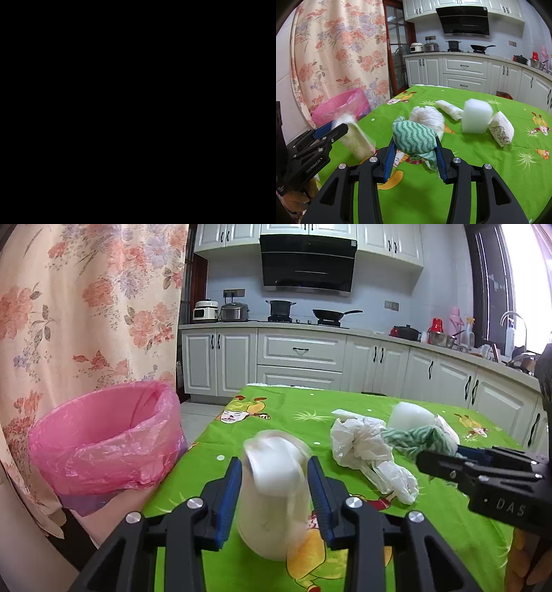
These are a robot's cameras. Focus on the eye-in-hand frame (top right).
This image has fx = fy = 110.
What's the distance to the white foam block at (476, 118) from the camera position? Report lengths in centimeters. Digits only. 19.8
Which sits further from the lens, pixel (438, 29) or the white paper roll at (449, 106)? pixel (438, 29)
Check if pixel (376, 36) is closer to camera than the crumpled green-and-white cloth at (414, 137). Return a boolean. False
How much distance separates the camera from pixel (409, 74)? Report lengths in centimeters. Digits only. 203.1
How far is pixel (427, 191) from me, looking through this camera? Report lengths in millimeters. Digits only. 134
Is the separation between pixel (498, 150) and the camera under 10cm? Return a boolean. False
